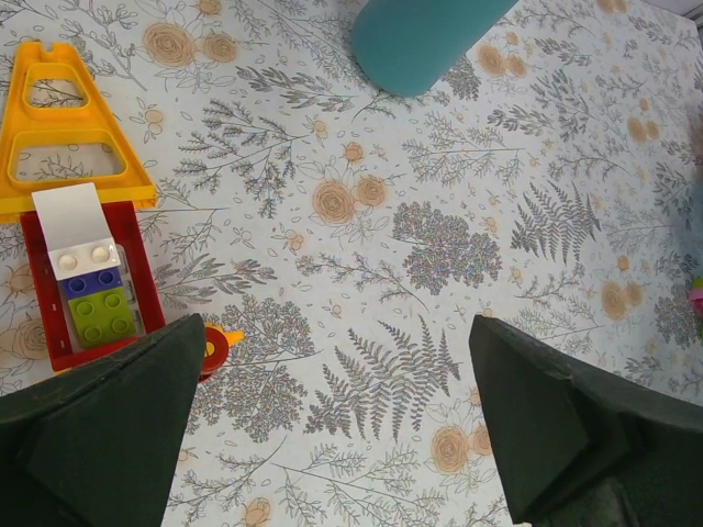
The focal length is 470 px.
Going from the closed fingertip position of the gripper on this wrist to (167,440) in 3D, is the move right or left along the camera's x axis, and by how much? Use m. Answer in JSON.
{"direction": "left", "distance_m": 0.042}

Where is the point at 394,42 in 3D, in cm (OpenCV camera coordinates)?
(3.7, -19.0, 40.7)

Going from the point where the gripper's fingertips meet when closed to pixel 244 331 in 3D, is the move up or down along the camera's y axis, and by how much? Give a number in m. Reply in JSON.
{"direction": "down", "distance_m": 0.030}

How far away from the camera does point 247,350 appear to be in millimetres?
349

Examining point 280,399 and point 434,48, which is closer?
point 280,399

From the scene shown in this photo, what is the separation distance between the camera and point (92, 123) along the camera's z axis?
1.050 feet

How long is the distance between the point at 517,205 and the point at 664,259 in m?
0.26

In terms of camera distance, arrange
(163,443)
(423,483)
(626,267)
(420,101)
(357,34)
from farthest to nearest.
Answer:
(626,267), (420,101), (357,34), (423,483), (163,443)

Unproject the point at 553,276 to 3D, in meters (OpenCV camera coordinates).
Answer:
(0.219, 0.014, 0.517)

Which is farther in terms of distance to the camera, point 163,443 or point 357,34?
point 357,34

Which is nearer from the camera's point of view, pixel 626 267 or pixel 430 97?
pixel 430 97

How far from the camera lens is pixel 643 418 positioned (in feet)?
0.23

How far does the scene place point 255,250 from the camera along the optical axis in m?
0.37

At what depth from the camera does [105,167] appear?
331 mm

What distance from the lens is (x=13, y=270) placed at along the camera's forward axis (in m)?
0.29

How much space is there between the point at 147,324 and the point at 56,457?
248 mm

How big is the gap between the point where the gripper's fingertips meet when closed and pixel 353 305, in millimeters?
249

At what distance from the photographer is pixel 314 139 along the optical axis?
1.364ft

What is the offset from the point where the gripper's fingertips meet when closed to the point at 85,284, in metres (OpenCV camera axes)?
(-0.151, -0.008, 0.122)

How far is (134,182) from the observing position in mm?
319

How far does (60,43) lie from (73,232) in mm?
174

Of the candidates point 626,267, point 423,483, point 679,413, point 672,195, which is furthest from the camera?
point 672,195

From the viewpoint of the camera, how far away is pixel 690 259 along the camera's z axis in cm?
64.8

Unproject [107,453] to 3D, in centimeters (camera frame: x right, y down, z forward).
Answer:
(-4.7, 3.6, 8.8)

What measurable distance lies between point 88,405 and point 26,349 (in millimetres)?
259

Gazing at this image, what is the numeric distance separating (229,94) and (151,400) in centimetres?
33.2

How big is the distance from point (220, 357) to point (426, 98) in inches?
13.58
